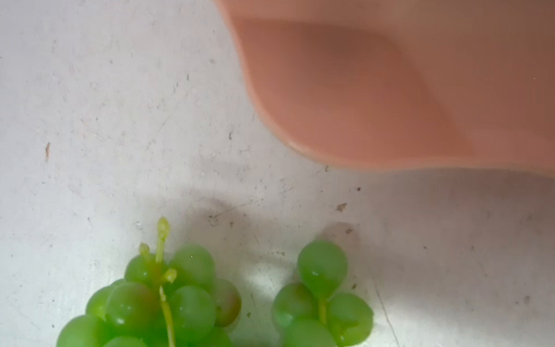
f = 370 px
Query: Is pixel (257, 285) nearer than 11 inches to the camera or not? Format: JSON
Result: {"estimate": true}
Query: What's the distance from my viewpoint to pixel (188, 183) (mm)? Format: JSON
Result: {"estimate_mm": 165}
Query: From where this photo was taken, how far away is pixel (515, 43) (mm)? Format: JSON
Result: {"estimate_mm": 117}
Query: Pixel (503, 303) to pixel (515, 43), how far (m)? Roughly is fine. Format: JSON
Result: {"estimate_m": 0.08}
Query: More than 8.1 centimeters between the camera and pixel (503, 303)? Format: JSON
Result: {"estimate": true}
